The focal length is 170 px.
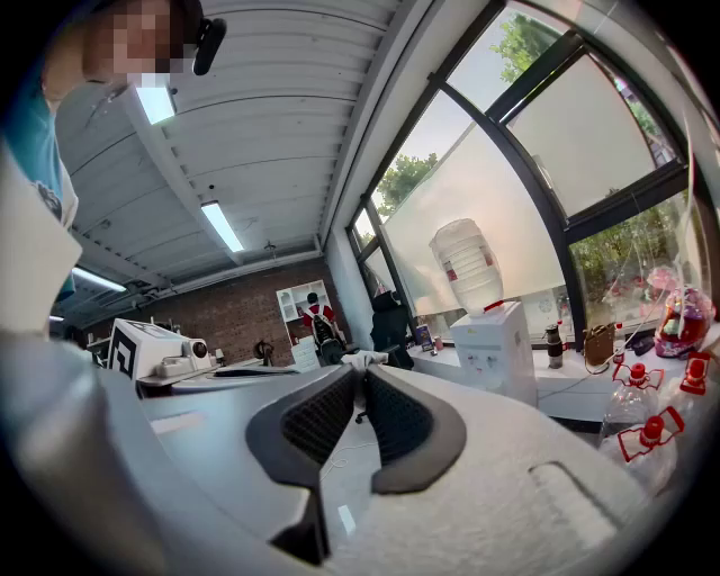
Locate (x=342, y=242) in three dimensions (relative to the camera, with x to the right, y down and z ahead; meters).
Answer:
(-0.328, -0.788, 3.081)

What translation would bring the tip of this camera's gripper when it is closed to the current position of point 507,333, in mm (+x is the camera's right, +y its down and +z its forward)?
(615, 147, 452)

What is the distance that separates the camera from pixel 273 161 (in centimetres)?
149.9

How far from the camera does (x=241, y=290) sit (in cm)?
319.0

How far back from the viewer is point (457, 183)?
111.0 centimetres

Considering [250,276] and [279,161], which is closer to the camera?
[279,161]

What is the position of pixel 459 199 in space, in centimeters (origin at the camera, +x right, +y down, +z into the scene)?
(78.0, -67.2, 114.8)

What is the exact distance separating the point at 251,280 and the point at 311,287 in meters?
1.326

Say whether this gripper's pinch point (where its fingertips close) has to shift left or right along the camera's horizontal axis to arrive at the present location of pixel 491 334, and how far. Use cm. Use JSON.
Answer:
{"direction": "right", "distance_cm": 55.9}

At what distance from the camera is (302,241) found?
3580mm

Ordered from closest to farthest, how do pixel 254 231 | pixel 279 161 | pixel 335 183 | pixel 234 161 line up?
pixel 234 161 < pixel 279 161 < pixel 335 183 < pixel 254 231

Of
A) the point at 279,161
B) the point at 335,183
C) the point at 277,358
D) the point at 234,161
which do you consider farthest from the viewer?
the point at 277,358

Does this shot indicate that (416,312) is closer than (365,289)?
Yes

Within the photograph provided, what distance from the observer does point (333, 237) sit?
122.92 inches

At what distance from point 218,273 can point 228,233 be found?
1532 millimetres

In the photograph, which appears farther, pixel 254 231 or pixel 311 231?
pixel 311 231

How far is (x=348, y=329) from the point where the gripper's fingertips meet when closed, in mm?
3698

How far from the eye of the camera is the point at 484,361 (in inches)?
25.81

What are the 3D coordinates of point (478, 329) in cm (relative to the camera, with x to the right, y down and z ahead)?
(52.5, 19.6, 65.5)

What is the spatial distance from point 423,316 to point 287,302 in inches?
101.76

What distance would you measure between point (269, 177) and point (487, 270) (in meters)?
2.293

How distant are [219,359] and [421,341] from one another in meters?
3.771

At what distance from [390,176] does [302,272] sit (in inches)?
106.45

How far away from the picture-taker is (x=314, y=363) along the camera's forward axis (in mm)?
2820

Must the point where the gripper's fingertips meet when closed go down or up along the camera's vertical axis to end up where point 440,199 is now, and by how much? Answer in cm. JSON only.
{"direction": "up", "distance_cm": 79.2}

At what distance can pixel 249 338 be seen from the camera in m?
3.090

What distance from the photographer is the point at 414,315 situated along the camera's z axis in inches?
80.47
